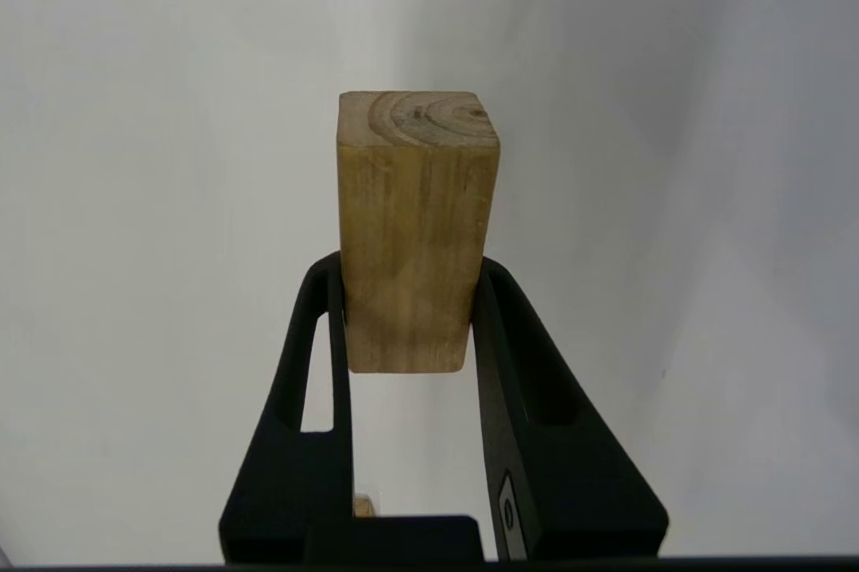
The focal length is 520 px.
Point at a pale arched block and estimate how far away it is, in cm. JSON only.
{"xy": [417, 198], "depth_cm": 9.9}
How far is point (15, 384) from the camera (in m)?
0.31
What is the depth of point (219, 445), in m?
0.31
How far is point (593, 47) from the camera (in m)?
0.16
